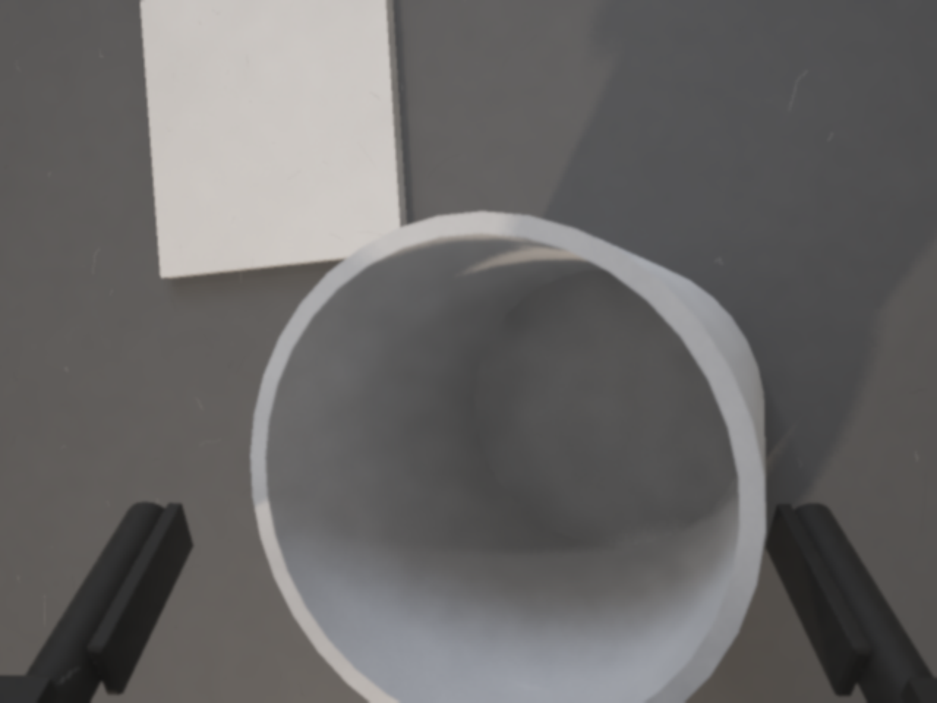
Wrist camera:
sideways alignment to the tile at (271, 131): 6 cm left.
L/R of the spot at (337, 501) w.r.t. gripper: Left.
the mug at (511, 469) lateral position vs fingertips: 1 cm right.
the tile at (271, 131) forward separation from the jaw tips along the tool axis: 14 cm.
